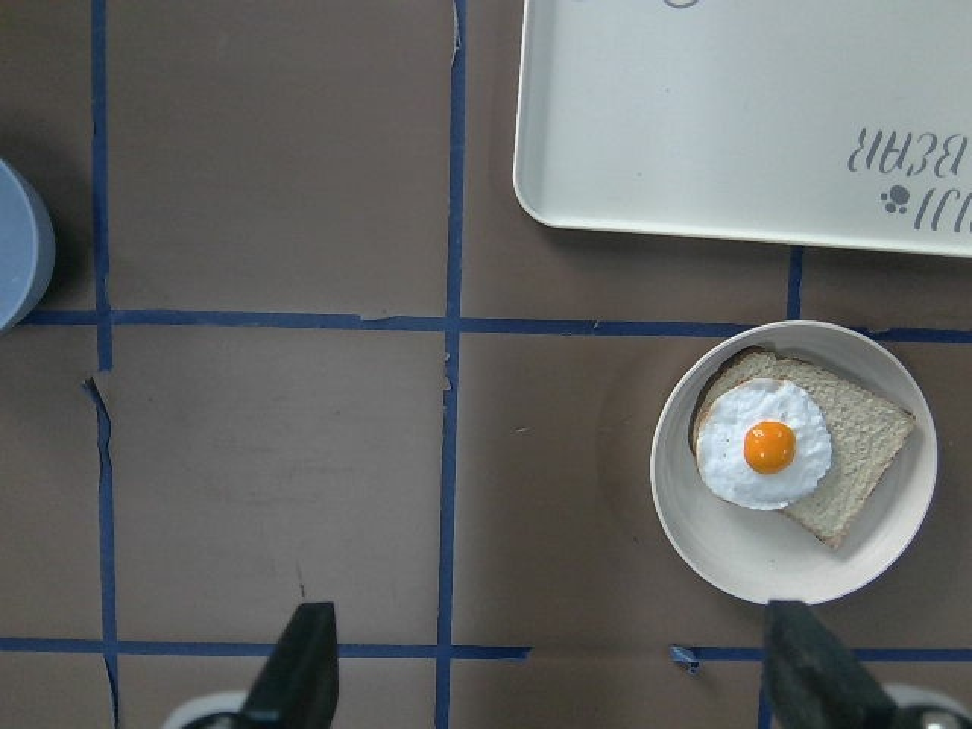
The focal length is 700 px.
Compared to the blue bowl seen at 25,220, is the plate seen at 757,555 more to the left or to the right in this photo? right
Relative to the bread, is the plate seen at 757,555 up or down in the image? down
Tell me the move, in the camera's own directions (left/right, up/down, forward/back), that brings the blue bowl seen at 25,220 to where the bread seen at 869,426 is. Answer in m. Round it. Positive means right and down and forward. [0.57, 0.14, 0.02]
